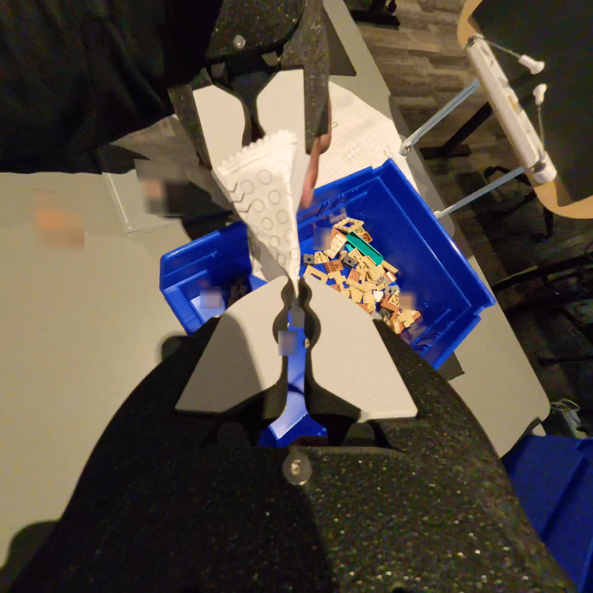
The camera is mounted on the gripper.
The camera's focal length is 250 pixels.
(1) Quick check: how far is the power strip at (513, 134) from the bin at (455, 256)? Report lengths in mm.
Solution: 160
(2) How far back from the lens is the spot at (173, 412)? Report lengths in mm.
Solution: 63
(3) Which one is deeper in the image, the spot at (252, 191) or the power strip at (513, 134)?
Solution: power strip at (513, 134)
